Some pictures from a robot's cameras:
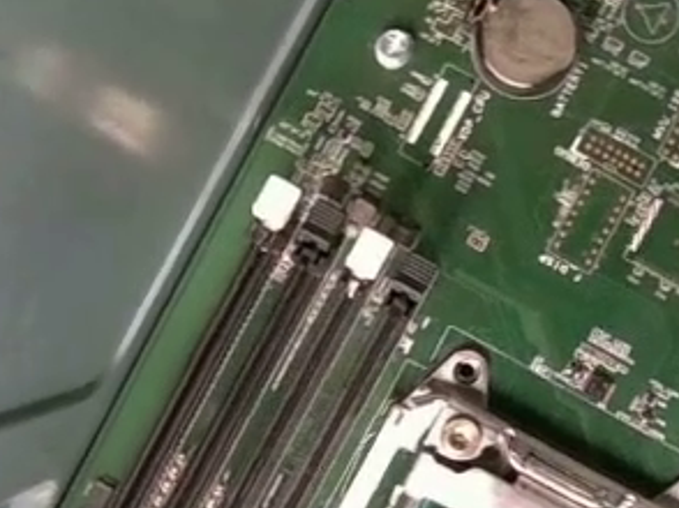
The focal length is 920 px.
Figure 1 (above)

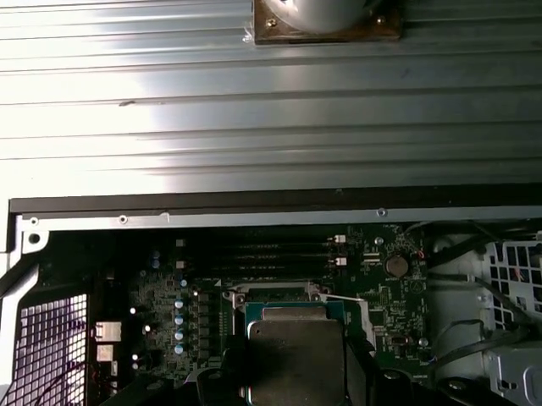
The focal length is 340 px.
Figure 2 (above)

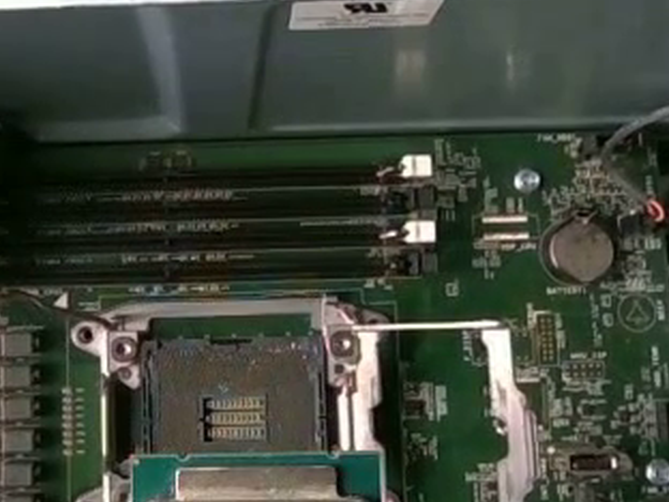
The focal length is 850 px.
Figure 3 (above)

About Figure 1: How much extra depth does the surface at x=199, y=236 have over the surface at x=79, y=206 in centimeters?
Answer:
Approx. 6.3 cm
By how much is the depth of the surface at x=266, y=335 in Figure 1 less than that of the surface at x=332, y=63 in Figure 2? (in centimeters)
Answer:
17.5 cm
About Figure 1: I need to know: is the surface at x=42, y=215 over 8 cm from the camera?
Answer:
Yep
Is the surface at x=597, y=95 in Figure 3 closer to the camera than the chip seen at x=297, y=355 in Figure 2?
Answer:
Nope
